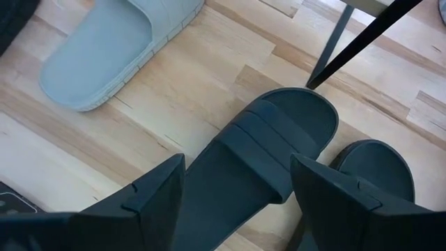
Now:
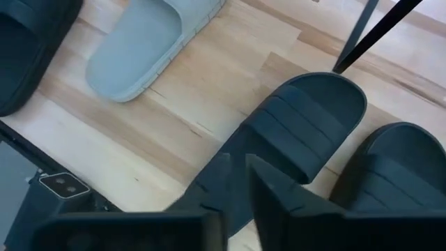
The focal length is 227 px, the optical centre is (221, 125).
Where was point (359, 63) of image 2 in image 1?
[331, 80]
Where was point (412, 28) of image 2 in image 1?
[379, 50]
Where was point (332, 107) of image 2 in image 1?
[305, 123]
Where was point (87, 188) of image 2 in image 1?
[34, 210]
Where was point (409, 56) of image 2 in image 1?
[375, 76]
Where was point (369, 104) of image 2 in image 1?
[340, 120]
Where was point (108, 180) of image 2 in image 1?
[61, 200]
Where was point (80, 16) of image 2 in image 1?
[37, 13]
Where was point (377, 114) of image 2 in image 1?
[347, 131]
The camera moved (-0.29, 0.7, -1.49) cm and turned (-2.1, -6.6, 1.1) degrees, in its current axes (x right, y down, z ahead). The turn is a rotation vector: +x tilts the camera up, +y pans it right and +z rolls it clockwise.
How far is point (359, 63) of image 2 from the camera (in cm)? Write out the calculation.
In image 1: (331, 80)
Lens distortion: small
Corrected for the turn = (331, 80) rotated by (2.1, 6.6, -1.1) degrees = (365, 65)
Parallax in x = 365 − 359 = 6 px, too small to triangulate
Depth by eye ≈ 28.2 cm
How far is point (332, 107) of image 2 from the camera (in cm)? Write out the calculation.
In image 1: (305, 123)
Lens distortion: small
Corrected for the turn = (305, 123) rotated by (2.1, 6.6, -1.1) degrees = (336, 112)
Parallax in y = 112 − 107 = 5 px, too small to triangulate
Depth by eye ≈ 25.3 cm
